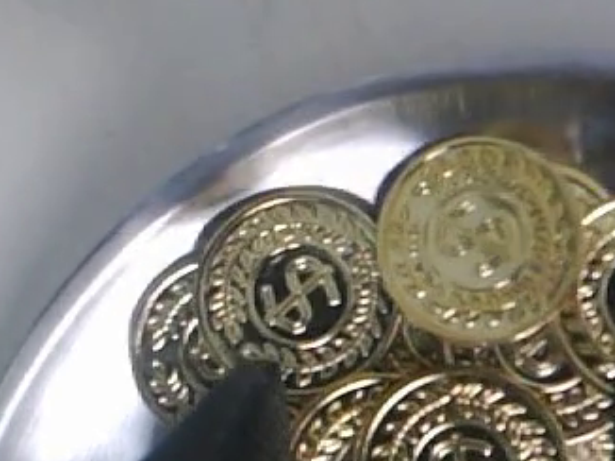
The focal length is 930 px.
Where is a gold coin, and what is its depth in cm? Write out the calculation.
Pixel: (480, 221)
Opposite edges: (478, 138), (478, 342)
Size in the image = 342 - 138 = 204 px
True size ≈ 3.3 cm
Distance = focal length · true size / size in the image = 930 · 3.3 / 204 = 15.0 cm
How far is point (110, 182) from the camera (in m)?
0.17
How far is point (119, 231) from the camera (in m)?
0.16
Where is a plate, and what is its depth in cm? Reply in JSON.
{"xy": [65, 427], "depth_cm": 16.0}
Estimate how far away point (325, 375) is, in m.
0.15
